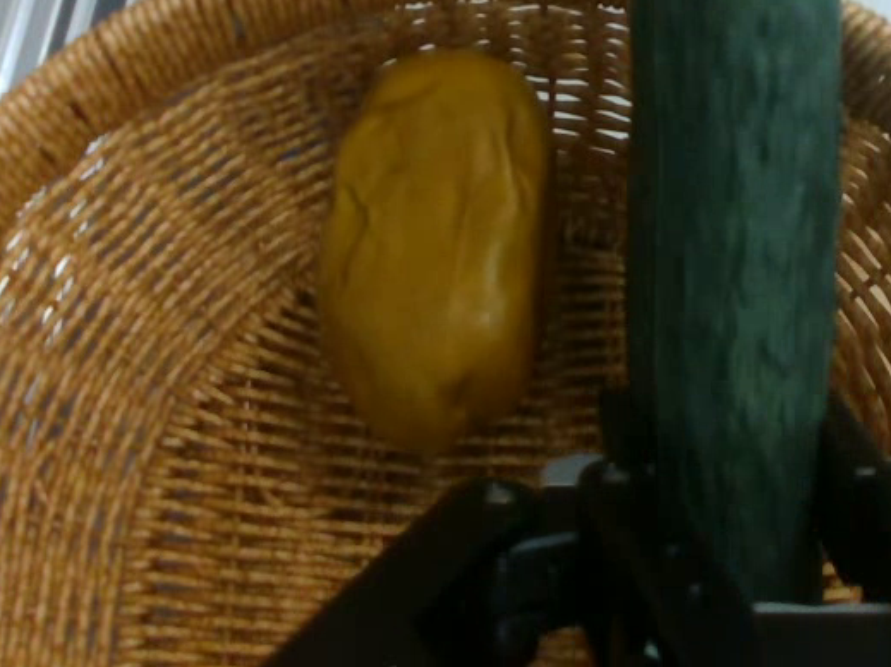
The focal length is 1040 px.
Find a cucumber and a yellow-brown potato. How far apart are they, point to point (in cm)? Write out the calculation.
Cucumber: pixel (739, 189), depth ≈ 14.7 cm
Yellow-brown potato: pixel (436, 240), depth ≈ 21.6 cm
Gap in the image plane ≈ 5.1 cm
Depth gap = 21.6 - 14.7 = 6.9 cm
Straight-line distance = √(gap in the image plane² + depth gap²) = √(5.1² + 6.9²) = 8.6 cm
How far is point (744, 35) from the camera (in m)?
0.145
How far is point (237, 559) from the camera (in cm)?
25.8
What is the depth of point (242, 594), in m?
0.255
